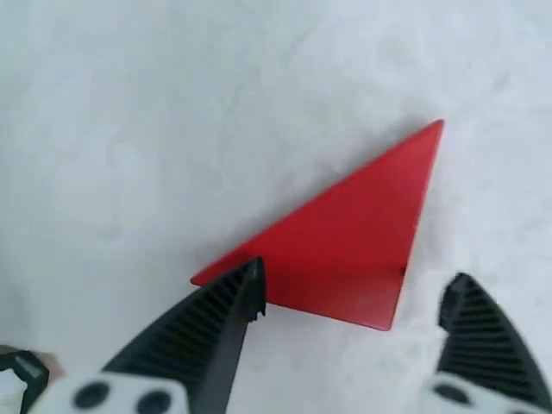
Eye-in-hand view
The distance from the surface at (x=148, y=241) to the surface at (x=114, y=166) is 3.1 centimeters.
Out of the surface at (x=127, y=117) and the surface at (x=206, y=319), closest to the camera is the surface at (x=206, y=319).
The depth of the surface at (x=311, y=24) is 12.8 centimeters.
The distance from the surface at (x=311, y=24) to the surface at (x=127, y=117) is 7.3 centimeters.
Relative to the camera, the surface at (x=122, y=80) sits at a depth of 14.0 centimeters.
